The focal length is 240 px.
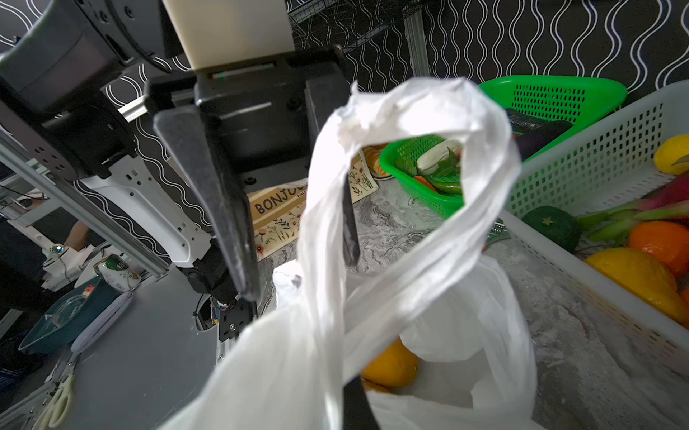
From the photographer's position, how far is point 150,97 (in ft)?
0.40

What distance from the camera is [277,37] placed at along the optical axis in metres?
0.13

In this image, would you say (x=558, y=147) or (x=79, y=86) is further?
(x=558, y=147)

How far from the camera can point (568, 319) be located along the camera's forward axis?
294mm

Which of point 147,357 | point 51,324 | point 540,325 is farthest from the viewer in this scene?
point 51,324

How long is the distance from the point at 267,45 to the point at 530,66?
25.16 inches

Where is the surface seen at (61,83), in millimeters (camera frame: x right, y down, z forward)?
(-258, -112, 229)

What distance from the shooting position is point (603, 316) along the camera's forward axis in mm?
282

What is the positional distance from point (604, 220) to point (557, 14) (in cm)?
36.9

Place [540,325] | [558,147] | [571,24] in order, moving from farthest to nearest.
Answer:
[571,24] → [558,147] → [540,325]

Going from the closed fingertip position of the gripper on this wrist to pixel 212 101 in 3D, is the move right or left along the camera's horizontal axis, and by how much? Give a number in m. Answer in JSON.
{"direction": "left", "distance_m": 0.056}

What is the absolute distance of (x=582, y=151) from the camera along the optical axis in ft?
1.14

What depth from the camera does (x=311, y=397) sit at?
63 mm

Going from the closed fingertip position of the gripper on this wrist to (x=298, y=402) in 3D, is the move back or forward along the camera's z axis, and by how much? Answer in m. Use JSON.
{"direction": "back", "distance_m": 0.028}

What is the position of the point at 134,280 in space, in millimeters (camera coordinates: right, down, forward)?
(-616, 210, 749)

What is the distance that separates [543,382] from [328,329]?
33.3 cm

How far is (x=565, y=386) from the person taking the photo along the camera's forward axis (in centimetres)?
25.6

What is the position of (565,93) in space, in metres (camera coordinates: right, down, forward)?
(0.453, -0.209, 0.466)

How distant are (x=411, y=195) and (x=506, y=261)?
0.728ft

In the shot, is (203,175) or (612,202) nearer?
(203,175)

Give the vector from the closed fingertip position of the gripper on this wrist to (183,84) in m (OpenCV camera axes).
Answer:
(-0.076, -0.111, 0.031)

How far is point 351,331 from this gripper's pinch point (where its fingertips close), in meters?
0.02

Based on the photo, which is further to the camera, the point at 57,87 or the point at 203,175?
the point at 57,87

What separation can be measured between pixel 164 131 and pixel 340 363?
114 millimetres

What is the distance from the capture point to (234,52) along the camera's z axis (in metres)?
0.13

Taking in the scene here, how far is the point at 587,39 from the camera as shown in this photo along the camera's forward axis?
16.50 inches

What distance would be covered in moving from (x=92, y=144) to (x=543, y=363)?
1.999 feet
